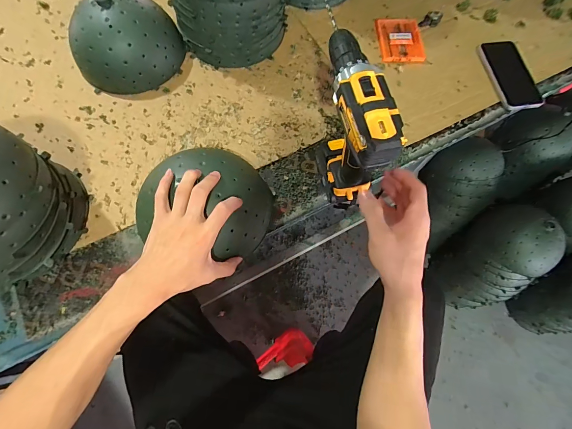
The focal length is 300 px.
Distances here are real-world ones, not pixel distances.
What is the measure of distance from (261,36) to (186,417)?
684mm

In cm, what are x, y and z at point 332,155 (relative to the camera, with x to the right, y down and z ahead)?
(7.8, -9.7, 50.1)

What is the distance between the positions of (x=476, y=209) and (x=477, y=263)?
0.588ft

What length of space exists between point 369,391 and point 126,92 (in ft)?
2.092

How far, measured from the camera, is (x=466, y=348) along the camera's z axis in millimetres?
1138

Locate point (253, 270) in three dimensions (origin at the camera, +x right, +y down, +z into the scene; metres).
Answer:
(-0.120, 0.205, 1.115)

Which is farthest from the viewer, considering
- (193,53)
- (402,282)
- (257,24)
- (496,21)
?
(496,21)

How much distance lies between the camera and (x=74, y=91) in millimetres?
586

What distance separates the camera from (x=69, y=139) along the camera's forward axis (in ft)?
1.799

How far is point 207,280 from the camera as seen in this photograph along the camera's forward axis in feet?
1.315

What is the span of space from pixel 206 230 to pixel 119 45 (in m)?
0.394

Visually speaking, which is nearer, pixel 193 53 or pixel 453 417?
pixel 193 53

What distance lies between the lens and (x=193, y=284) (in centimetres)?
38.0

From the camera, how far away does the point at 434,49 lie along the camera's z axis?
665 mm

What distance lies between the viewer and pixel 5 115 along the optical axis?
55.9 cm

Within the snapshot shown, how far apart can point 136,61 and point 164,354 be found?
524mm

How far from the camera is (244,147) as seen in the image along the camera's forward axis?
1.796ft

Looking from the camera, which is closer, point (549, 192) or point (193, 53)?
point (193, 53)

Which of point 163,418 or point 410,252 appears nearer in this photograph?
point 410,252

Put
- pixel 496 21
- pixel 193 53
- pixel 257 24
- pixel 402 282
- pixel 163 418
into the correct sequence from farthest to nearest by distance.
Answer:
pixel 496 21 → pixel 193 53 → pixel 257 24 → pixel 163 418 → pixel 402 282

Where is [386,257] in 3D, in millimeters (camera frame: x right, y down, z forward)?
(114, 49, 343)

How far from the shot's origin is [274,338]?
3.712 feet

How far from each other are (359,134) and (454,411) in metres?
1.195
